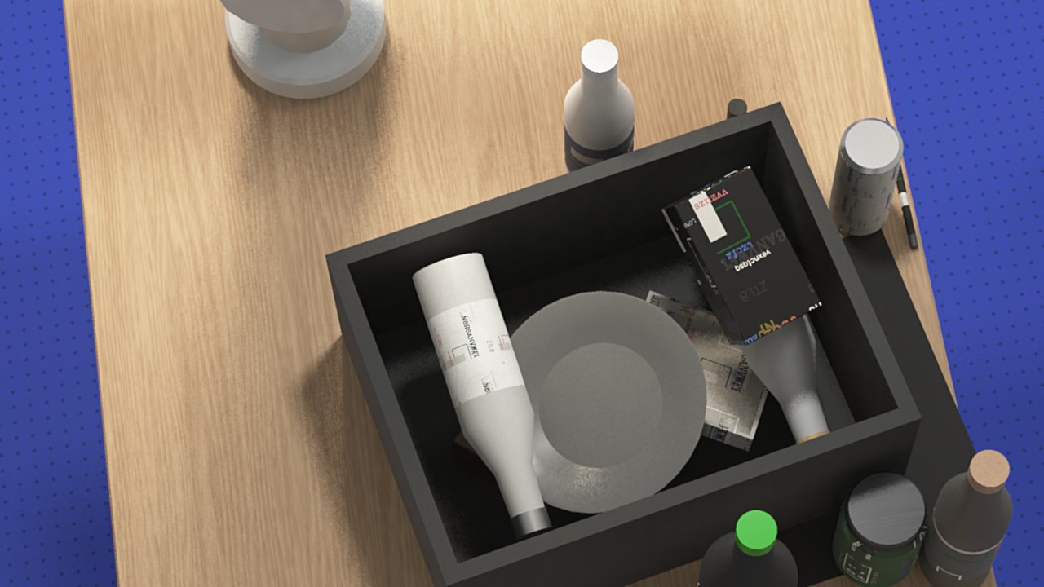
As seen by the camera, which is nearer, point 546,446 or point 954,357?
point 546,446

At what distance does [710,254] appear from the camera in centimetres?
232.0

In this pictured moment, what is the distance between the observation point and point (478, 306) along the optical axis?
235.1 cm

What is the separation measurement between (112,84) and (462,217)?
0.43 m

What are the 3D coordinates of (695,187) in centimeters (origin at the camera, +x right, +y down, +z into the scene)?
(14.8, -9.1, 247.9)

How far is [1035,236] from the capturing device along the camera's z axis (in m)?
3.45

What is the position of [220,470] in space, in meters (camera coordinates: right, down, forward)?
(-0.258, 0.151, 2.484)

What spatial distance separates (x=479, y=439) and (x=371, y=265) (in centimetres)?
17.4

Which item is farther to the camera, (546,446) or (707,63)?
(707,63)

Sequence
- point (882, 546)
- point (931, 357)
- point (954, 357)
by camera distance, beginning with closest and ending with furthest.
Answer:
point (882, 546) < point (931, 357) < point (954, 357)

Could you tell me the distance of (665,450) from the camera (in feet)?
7.73

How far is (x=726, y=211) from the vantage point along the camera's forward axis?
2322 millimetres

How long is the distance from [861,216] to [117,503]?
68.5 cm

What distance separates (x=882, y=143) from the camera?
96.08 inches

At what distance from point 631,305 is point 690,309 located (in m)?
0.11

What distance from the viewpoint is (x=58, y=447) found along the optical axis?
3375 mm

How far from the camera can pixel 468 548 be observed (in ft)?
8.03
